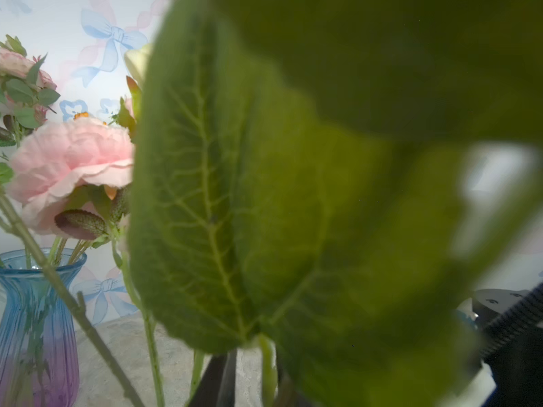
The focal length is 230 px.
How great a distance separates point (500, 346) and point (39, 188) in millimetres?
289

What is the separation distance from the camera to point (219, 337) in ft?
0.249

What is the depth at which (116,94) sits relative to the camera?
1.766ft

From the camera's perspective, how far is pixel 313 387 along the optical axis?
81 mm

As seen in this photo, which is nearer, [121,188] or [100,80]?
[121,188]

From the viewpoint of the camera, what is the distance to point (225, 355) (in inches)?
2.90

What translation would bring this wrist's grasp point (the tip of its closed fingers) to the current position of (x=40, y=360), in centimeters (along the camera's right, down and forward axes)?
(-30.8, 14.7, 19.0)

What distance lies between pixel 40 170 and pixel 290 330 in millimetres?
142

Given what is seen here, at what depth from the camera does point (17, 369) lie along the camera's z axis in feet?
0.879

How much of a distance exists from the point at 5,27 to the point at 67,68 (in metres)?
0.094

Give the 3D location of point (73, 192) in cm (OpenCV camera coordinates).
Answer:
(-10.7, -0.6, 11.6)

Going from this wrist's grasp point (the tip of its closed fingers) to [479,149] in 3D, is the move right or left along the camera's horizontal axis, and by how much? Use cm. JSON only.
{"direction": "right", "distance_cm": 6.8}

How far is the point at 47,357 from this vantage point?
28.9 centimetres

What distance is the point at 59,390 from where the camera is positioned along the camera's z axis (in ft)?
0.978

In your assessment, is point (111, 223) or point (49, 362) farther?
point (49, 362)

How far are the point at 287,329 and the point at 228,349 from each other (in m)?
0.021

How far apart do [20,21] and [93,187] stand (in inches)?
22.23

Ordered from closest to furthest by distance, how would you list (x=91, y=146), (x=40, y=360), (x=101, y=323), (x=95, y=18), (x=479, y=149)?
(x=479, y=149), (x=91, y=146), (x=40, y=360), (x=95, y=18), (x=101, y=323)

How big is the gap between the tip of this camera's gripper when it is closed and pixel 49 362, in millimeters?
393

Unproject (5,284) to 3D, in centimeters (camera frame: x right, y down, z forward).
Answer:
(-32.7, 9.3, 25.4)

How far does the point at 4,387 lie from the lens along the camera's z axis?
0.856 feet

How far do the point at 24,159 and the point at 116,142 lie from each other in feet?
0.141

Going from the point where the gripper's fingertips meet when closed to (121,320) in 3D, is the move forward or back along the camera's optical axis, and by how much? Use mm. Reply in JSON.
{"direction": "forward", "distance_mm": 454}

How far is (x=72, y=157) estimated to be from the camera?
0.376 ft

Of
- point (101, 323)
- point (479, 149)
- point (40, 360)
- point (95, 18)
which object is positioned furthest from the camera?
point (101, 323)

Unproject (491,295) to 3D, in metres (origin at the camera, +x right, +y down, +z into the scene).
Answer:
(0.169, 0.066, 0.187)
